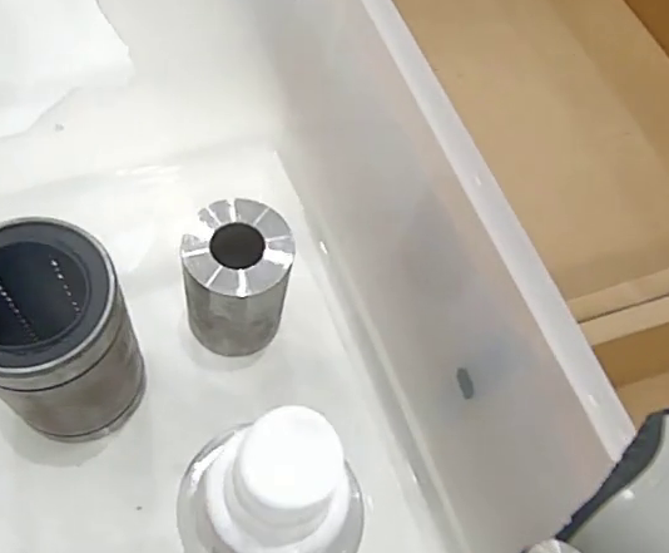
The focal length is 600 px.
Given the spot at pixel (114, 250) and the spot at pixel (39, 354), return the one farther from the camera. Probably the spot at pixel (114, 250).
Looking at this photo, would you say the spot at pixel (94, 109) is nearer to the camera than the spot at pixel (214, 174)? Write 1 for yes and 0 for no. 1
Which is nearer to us in this shot, the spot at pixel (254, 129) or the spot at pixel (15, 365)? The spot at pixel (15, 365), it seems.
Is the spot at pixel (417, 478) less than 10 centimetres away from where the picture was taken? Write 1 for yes and 0 for no. 0
Not the pixel distance, the real one: how far is the spot at pixel (15, 365) from the spot at pixel (254, 129) (centimeters)? Roughly is fine. Straight line: 17 centimetres.
How distant is the spot at pixel (39, 354) from the spot at pixel (214, 174) (centimeters)? Roughly is fine. It's about 14 centimetres.
